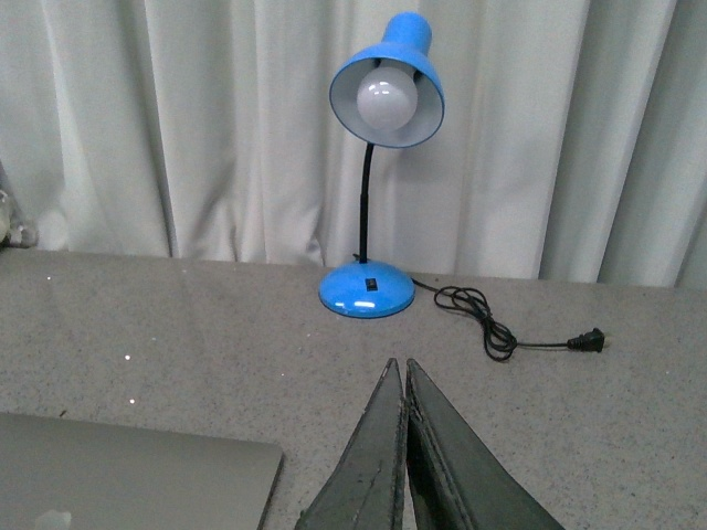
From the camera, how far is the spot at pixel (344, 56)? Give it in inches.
22.8 inches
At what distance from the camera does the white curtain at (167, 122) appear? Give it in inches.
24.9 inches
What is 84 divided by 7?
84 divided by 7 is 12.
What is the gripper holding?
The gripper isn't holding anything.
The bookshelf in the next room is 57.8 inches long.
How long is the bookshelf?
The bookshelf is 57.8 inches long.
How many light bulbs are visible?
One bulb
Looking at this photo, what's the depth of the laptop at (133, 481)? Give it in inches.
14.1 inches
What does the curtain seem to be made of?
Fabric
